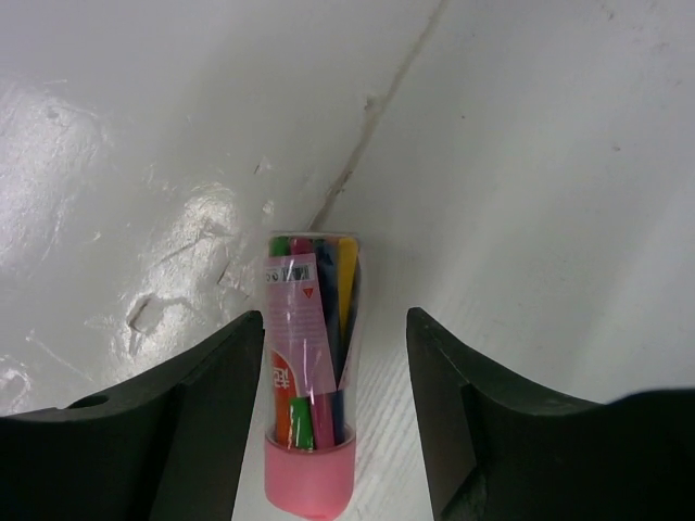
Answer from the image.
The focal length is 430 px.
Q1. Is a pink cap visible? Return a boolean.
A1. true

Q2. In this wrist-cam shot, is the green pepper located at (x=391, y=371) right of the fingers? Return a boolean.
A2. can't see any green pepper

